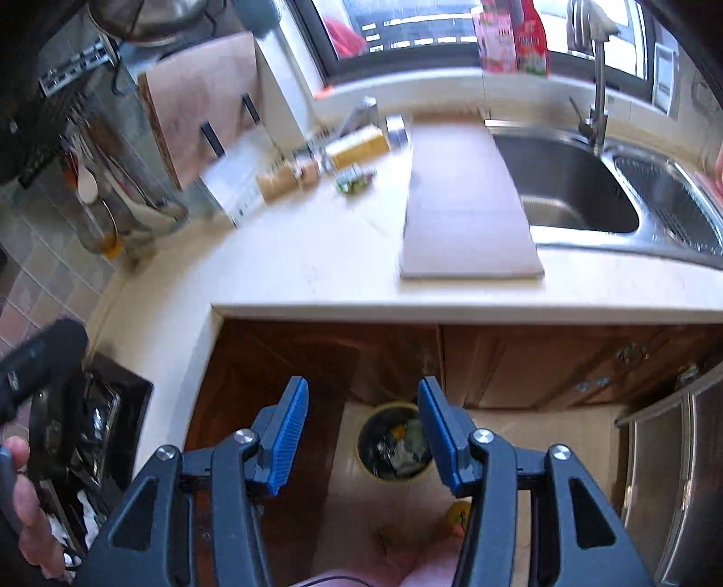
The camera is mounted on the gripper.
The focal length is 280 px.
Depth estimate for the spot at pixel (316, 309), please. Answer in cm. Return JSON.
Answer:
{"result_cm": 34.4}
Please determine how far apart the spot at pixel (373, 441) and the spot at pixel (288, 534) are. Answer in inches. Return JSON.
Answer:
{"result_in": 16.5}
